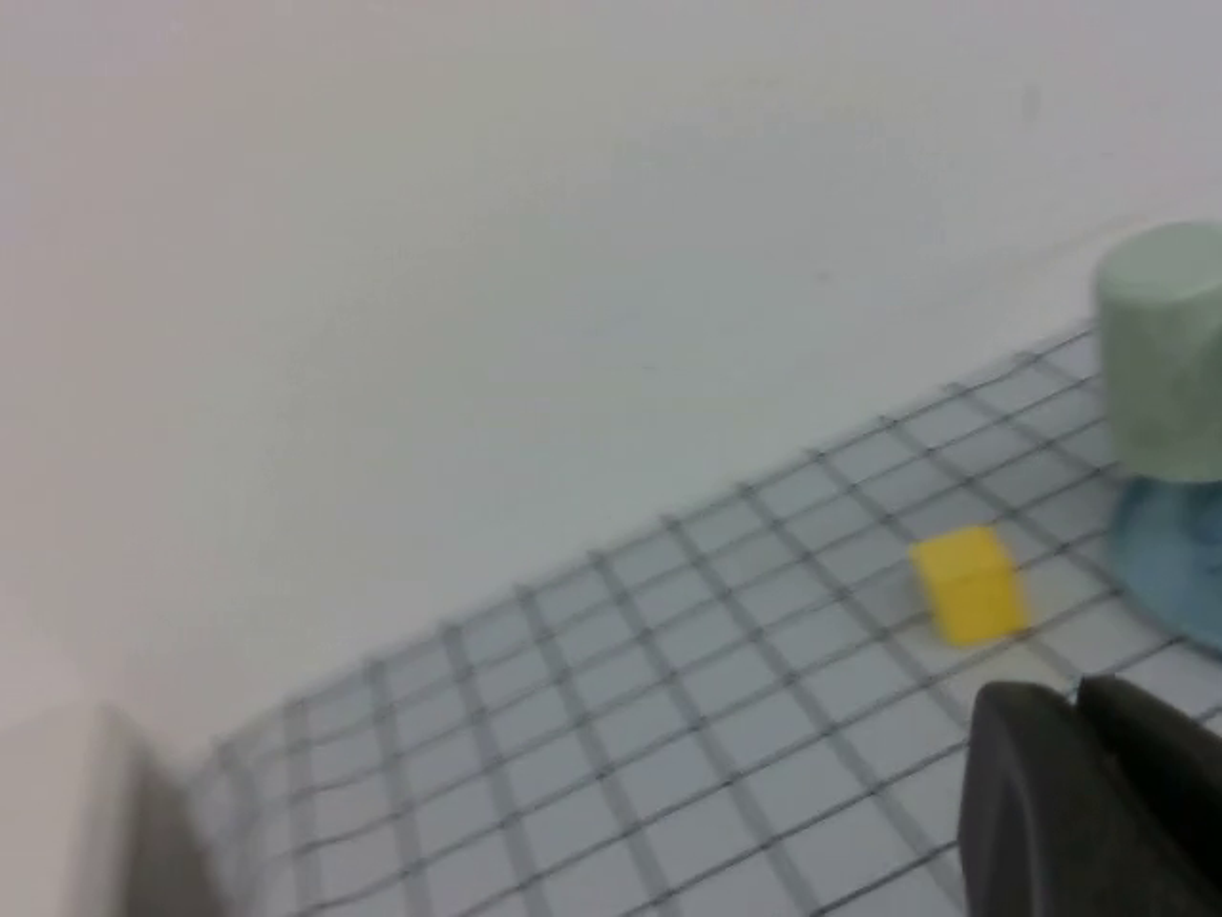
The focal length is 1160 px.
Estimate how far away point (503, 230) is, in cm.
62.1
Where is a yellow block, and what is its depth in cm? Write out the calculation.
Pixel: (965, 568)
Edge pixels: (952, 531), (988, 638)
Apparent span = sqrt((988 - 952)^2 + (638 - 531)^2) = 113 px
Actual span ≈ 5.1 cm
Depth = focal length * actual span / apparent span = 1160 * 5.1 / 113 = 52.4 cm
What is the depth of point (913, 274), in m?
0.701
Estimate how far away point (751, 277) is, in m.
0.673
